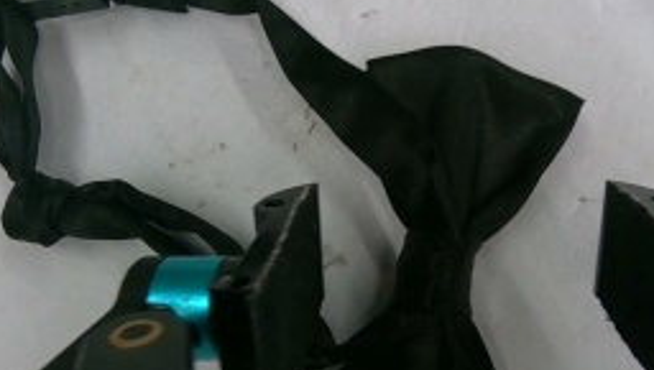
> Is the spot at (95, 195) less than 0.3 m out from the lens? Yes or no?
Yes.
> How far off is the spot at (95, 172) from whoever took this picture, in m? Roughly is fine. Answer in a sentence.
The distance from the camera to the spot at (95, 172) is 0.14 m.
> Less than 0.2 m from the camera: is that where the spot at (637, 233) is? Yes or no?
Yes.
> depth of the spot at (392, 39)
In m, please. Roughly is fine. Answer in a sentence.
From where the picture was taken, the spot at (392, 39) is about 0.13 m away.
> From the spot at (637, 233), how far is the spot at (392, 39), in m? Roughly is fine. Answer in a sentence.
The spot at (637, 233) and the spot at (392, 39) sit about 0.08 m from each other.
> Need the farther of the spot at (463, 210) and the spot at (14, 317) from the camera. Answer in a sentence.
Between the spot at (463, 210) and the spot at (14, 317), the greater distance from the camera belongs to the spot at (14, 317).
